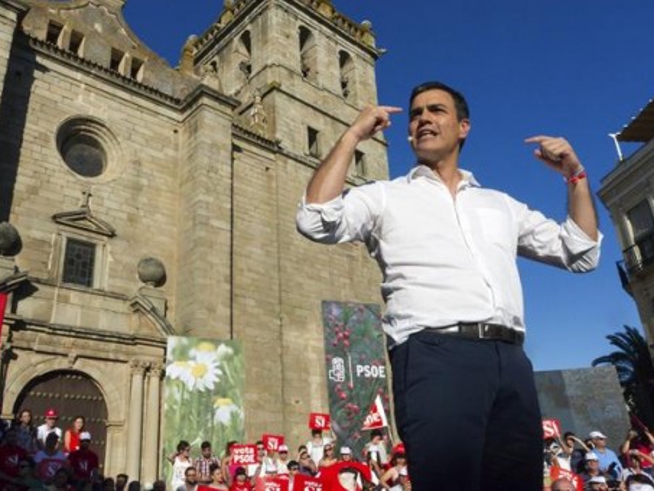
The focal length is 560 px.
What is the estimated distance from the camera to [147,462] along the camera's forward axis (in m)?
11.9

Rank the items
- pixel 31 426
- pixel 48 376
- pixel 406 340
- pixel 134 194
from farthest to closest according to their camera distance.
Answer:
pixel 134 194 → pixel 48 376 → pixel 31 426 → pixel 406 340

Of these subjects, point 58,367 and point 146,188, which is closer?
point 58,367

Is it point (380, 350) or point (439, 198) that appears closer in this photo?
point (439, 198)

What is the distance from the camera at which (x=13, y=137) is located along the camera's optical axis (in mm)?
12679

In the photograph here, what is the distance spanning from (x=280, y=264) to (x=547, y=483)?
32.2 feet

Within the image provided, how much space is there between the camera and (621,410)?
1328cm

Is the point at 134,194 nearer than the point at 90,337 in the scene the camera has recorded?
No

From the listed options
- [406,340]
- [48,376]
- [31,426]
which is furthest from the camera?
[48,376]

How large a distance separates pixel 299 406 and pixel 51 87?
10658 millimetres

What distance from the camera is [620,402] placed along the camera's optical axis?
13313 mm

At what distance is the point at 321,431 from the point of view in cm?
1277

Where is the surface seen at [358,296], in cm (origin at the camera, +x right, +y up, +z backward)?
(103, -170, -1870)

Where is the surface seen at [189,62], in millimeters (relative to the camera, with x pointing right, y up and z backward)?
(-4667, 6202, -18615)

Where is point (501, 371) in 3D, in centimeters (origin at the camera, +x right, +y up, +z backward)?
(50, -36, -165)

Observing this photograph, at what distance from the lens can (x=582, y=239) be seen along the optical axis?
213cm

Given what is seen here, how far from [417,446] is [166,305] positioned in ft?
43.6

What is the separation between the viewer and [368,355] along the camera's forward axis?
16.4 metres

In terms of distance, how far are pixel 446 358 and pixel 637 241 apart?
23.1 m

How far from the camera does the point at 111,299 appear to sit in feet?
42.4

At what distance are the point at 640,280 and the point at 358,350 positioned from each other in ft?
40.1

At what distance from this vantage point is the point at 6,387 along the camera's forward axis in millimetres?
10664

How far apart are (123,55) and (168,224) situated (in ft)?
18.2
